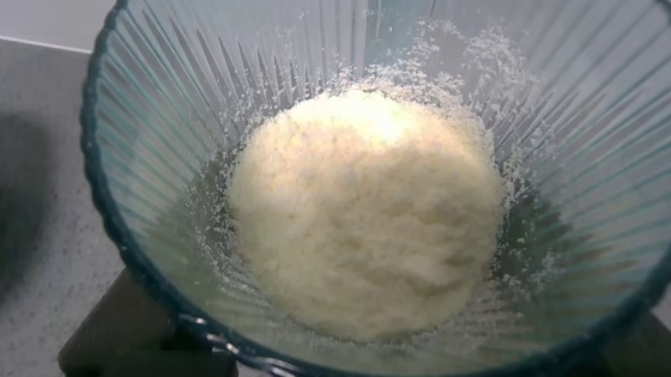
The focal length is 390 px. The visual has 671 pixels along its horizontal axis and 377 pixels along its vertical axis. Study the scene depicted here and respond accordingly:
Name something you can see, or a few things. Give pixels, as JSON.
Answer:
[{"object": "cup", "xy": [245, 111]}]

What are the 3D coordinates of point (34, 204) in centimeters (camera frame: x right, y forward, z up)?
(-25.0, 31.3, -1.3)

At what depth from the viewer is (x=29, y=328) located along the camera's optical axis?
10.40 inches

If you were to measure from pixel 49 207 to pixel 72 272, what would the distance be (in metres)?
0.07

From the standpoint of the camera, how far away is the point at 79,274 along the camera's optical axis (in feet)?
0.94

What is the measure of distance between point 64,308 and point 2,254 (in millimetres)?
72

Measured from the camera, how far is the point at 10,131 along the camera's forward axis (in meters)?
0.35

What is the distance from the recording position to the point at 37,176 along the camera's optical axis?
0.33 meters

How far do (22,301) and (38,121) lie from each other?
176 mm

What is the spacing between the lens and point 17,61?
39.6cm

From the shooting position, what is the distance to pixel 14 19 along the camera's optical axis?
1.280 ft

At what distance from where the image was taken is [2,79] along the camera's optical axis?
1.253 ft

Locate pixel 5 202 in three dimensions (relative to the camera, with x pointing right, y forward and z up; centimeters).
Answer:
(-27.3, 31.2, -1.2)

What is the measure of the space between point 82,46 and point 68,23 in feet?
0.08

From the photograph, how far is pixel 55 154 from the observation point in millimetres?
339
